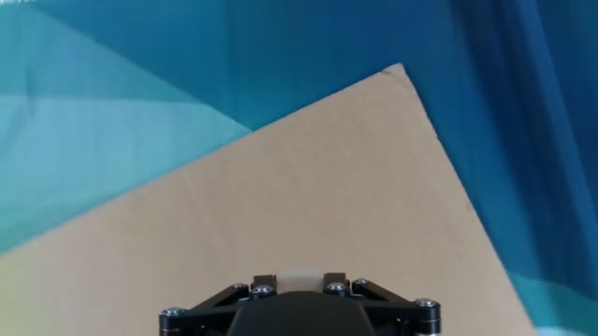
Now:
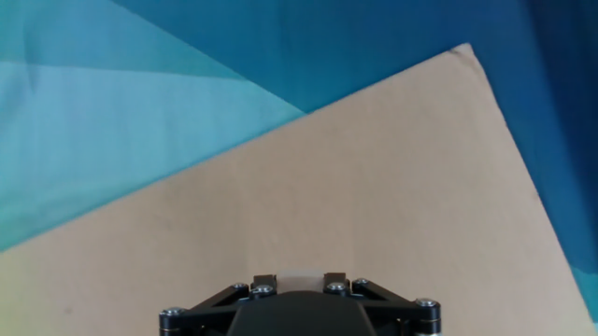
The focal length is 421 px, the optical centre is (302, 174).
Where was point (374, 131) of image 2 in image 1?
[312, 146]
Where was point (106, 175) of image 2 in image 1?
[85, 188]
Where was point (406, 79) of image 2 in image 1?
[342, 98]
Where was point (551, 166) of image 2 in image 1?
[486, 177]
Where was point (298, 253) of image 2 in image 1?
[244, 257]
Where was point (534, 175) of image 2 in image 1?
[469, 185]
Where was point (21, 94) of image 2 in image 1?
[21, 121]
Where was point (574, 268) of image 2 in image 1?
[513, 277]
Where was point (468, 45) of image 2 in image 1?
[400, 65]
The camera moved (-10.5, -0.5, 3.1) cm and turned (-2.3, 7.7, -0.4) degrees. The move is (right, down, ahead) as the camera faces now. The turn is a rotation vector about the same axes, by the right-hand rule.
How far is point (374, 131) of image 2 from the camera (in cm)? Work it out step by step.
In image 1: (312, 146)
Lens distortion: small
Without the rotation = (312, 146) rotated by (2.3, -7.7, 0.4) degrees = (255, 129)
Shift in x = 255 - 374 = -119 px
Pixels from centre = 255 - 302 = -47 px
Depth = (focal length * move right - pixels from centre * move ahead) / shift = (421 * (-10.5) - (-47) * 3.1) / (-119) = (-4420.5 - (-145.7)) / (-119) = -4274.8 / (-119) = 35.9 cm
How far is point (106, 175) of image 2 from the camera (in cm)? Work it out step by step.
In image 1: (85, 188)
Lens distortion: small
Without the rotation = (85, 188) rotated by (2.3, -7.7, 0.4) degrees = (8, 170)
Shift in x = 8 - 106 = -98 px
Pixels from centre = 8 - 302 = -294 px
Depth = (focal length * move right - pixels from centre * move ahead) / shift = (421 * (-10.5) - (-294) * 3.1) / (-98) = (-4420.5 - (-911.4)) / (-98) = -3509.1 / (-98) = 35.8 cm
